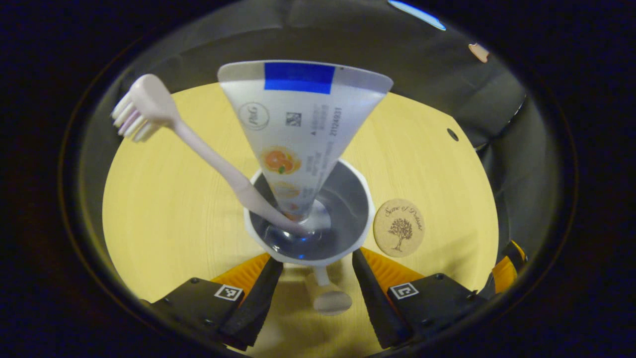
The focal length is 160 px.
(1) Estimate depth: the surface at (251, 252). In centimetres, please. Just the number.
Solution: 16.4
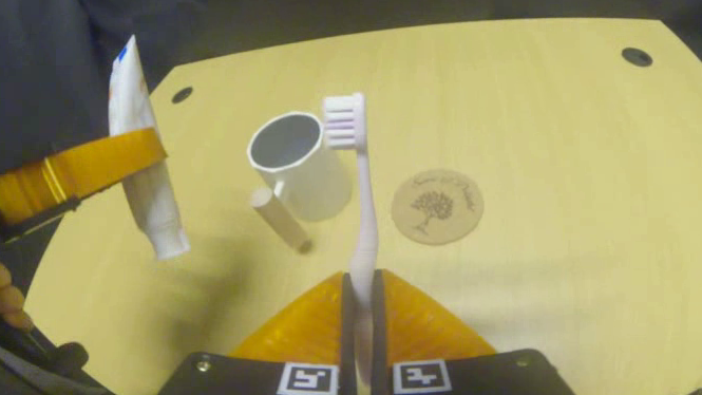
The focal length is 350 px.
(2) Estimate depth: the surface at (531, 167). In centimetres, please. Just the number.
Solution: 32.9
